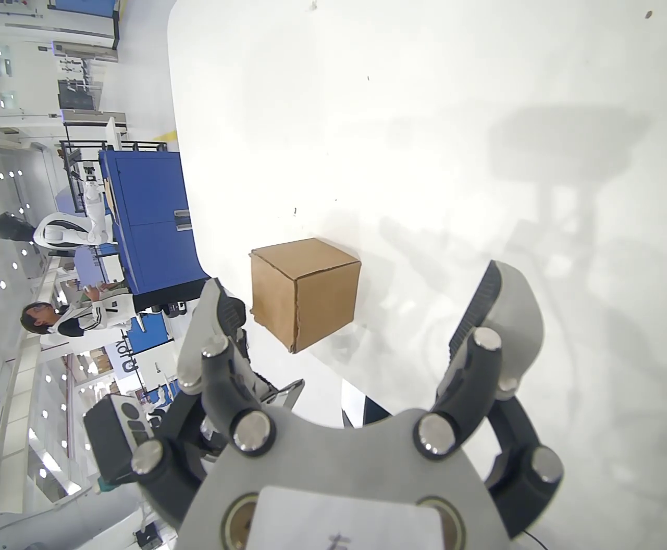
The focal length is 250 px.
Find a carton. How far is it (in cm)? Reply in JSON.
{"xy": [304, 291], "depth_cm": 21.3}
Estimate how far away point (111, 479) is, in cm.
15.3
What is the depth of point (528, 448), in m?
0.06
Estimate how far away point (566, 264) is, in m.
0.15
